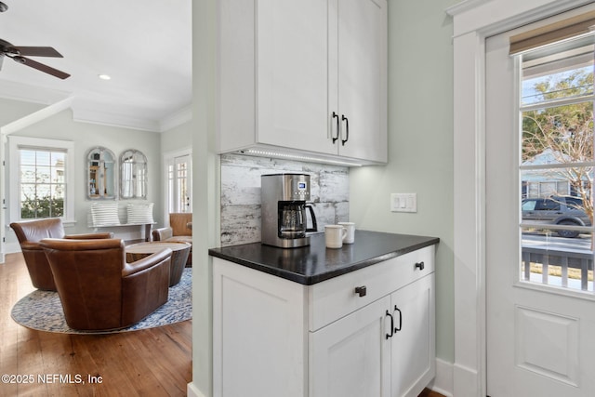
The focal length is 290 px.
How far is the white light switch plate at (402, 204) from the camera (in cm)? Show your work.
Edges: (390, 202), (417, 202)
Real size ≈ 17.7 cm
Size in pixels = 417 - 390 = 27 px
Distance from the camera = focal length * real size / size in pixels = 290 * 17.7 / 27 = 190.1 cm
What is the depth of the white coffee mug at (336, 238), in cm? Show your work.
Edges: (335, 224), (335, 248)
Real size ≈ 12.5 cm
Size in pixels = 248 - 224 = 24 px
Distance from the camera = focal length * real size / size in pixels = 290 * 12.5 / 24 = 151.0 cm
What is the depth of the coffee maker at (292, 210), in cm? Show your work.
Edges: (288, 173), (288, 248)
Real size ≈ 39.2 cm
Size in pixels = 248 - 173 = 75 px
Distance from the camera = focal length * real size / size in pixels = 290 * 39.2 / 75 = 151.6 cm
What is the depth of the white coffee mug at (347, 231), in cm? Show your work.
Edges: (346, 221), (346, 244)
Real size ≈ 12.4 cm
Size in pixels = 244 - 221 = 23 px
Distance from the camera = focal length * real size / size in pixels = 290 * 12.4 / 23 = 156.3 cm
